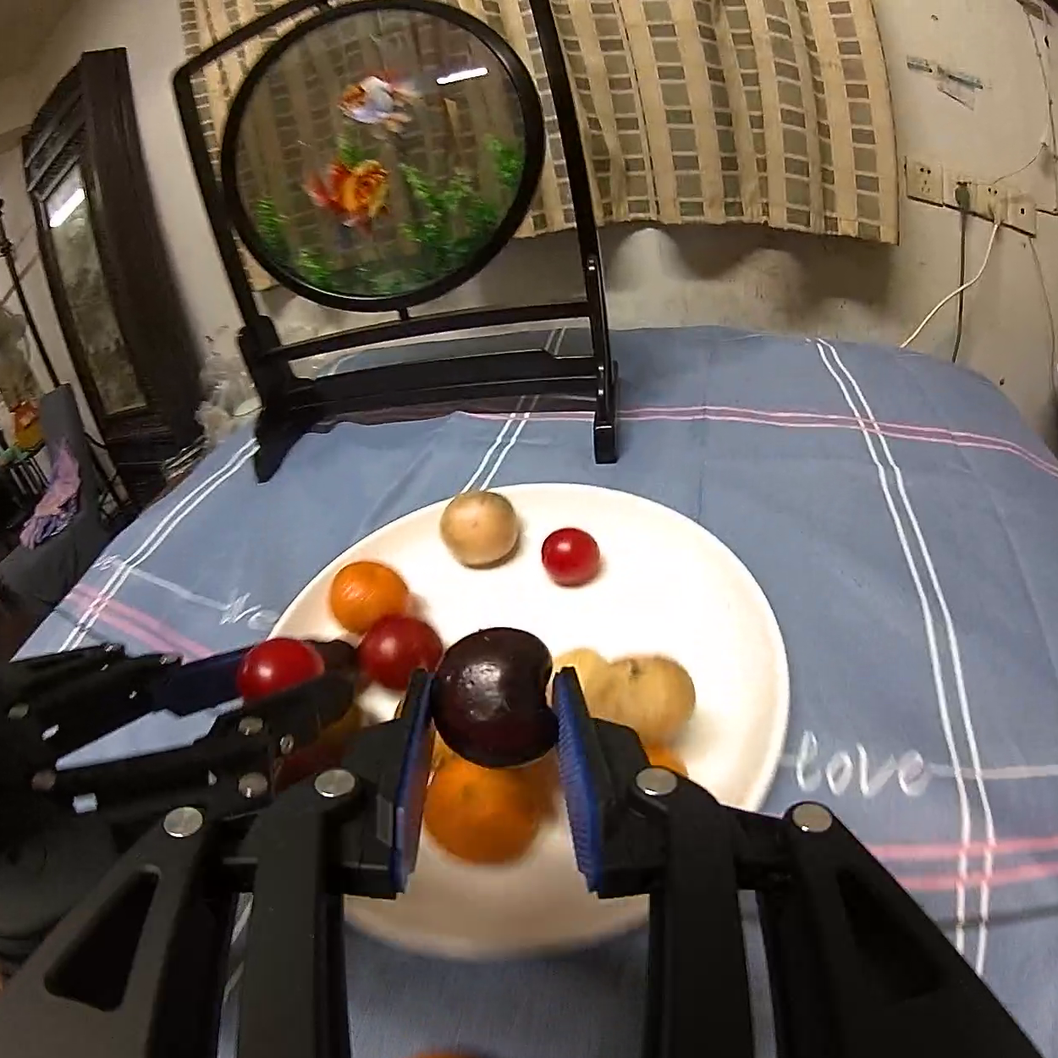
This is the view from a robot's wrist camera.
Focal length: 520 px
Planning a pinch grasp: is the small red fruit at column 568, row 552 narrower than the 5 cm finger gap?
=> Yes
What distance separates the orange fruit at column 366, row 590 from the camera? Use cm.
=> It's roughly 26.3 cm from the lens.
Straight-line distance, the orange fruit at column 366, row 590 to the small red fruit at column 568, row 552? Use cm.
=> ~10.8 cm
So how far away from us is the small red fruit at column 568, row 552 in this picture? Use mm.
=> Roughly 275 mm from the viewpoint.
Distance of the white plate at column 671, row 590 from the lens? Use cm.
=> Roughly 26.0 cm from the viewpoint.
